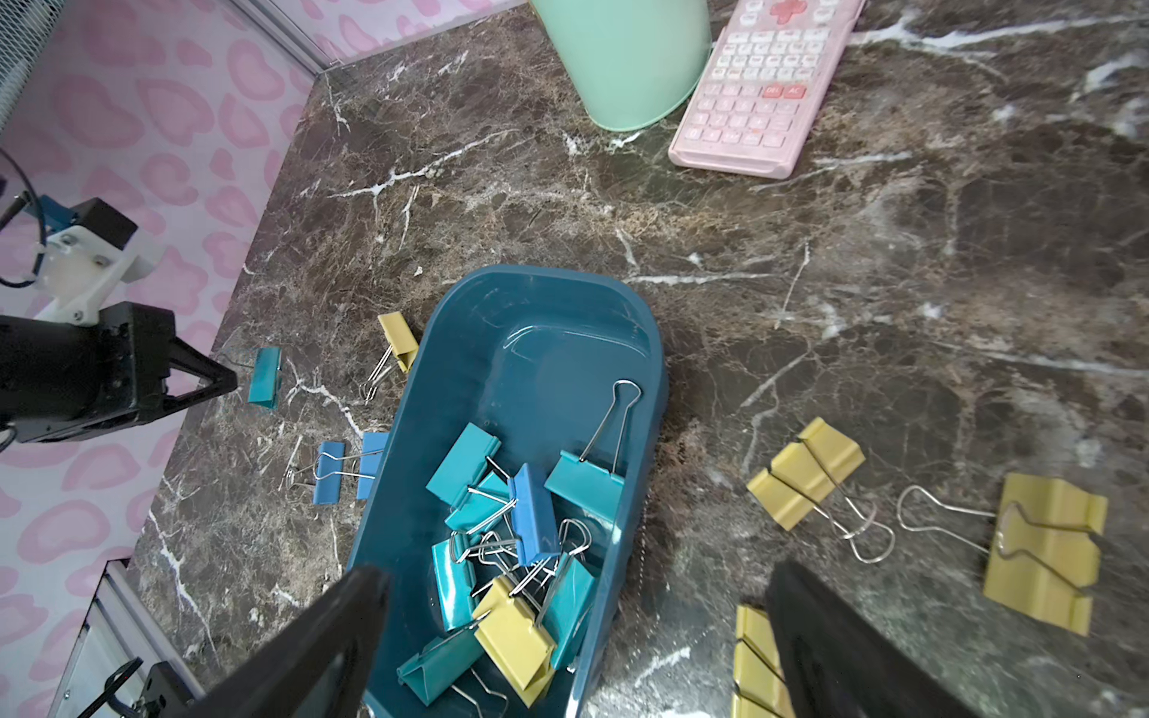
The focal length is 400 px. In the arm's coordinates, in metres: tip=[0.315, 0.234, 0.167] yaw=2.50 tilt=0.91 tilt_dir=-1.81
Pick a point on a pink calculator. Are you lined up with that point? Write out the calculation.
Pink calculator: pixel (764, 74)
Going straight down, the gripper lands at: (698, 550)
Error right in the picture ≈ 0.073 m
Error up in the picture ≈ 0.264 m
Picture right, in the arm's axes = (cos(yaw), sin(yaw)) = (cos(2.50), sin(2.50)) = (-0.801, 0.598)
Picture up, in the arm's axes = (-sin(yaw), cos(yaw)) = (-0.598, -0.801)
Move = error right * picture right + error up * picture up = 0.073 * (-0.801, 0.598) + 0.264 * (-0.598, -0.801) = (-0.216, -0.168) m
Goal = tip + move = (0.315, 0.234) + (-0.216, -0.168) = (0.099, 0.066) m
Distance to move = sqrt((-0.216)^2 + (-0.168)^2) = 0.274 m
Lined up (within 0.02 m)? 0.274 >= 0.02, so no
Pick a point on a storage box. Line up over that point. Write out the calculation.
Storage box: pixel (534, 323)
Going straight down, the gripper lands at: (698, 550)
Error right in the picture ≈ -0.103 m
Error up in the picture ≈ 0.143 m
Picture right, in the arm's axes = (cos(yaw), sin(yaw)) = (cos(2.50), sin(2.50)) = (-0.801, 0.598)
Picture up, in the arm's axes = (-sin(yaw), cos(yaw)) = (-0.598, -0.801)
Move = error right * picture right + error up * picture up = -0.103 * (-0.801, 0.598) + 0.143 * (-0.598, -0.801) = (-0.003, -0.176) m
Goal = tip + move = (0.315, 0.234) + (-0.003, -0.176) = (0.312, 0.058) m
Distance to move = sqrt((-0.003)^2 + (-0.176)^2) = 0.176 m
Lined up already (within 0.02 m)? 0.176 >= 0.02, so no
